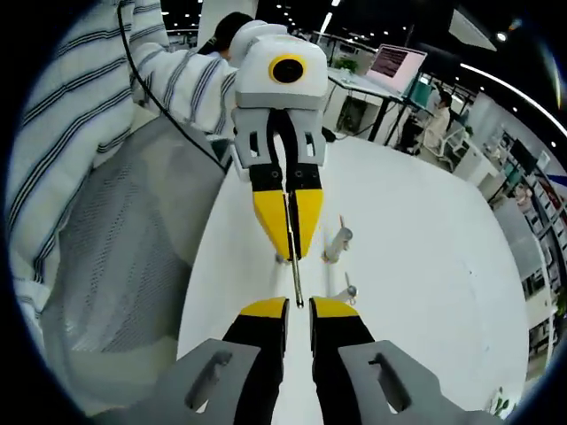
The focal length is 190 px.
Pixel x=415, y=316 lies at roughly 222 mm from the camera.
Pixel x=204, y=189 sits 293 mm from the camera.
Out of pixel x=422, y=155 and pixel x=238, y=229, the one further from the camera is pixel x=422, y=155.
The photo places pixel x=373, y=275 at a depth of 262 mm.
